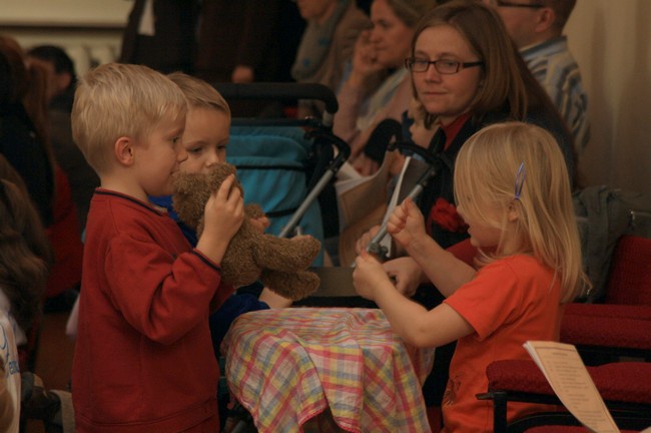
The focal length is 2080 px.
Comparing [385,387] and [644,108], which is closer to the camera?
[385,387]

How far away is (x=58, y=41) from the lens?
15070 millimetres

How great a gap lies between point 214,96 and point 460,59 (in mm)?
1130

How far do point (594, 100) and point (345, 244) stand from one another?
1766 mm

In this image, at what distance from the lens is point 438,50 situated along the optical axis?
611cm

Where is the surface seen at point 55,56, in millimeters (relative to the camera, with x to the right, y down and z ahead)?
(-1750, -1036, 13508)

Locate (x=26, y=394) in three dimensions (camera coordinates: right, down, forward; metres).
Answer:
(-0.78, 0.47, 5.45)

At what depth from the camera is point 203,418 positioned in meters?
4.40

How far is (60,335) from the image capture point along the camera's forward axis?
10242mm

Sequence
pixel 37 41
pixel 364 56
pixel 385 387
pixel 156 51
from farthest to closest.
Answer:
pixel 37 41 → pixel 156 51 → pixel 364 56 → pixel 385 387

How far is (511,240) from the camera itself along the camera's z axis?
458 centimetres

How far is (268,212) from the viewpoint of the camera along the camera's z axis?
22.5 ft

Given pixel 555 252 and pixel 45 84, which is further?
pixel 45 84

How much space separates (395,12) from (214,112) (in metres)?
4.04

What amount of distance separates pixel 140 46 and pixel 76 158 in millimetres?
846

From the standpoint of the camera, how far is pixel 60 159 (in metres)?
11.5

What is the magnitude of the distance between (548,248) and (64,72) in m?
9.28

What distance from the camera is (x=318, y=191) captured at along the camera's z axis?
6512mm

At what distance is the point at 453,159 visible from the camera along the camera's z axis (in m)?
5.97

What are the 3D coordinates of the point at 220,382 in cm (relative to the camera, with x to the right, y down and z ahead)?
(-25, 39, 492)

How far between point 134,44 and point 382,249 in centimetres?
634

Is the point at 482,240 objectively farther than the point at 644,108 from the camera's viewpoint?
No

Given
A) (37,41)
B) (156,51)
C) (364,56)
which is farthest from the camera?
(37,41)
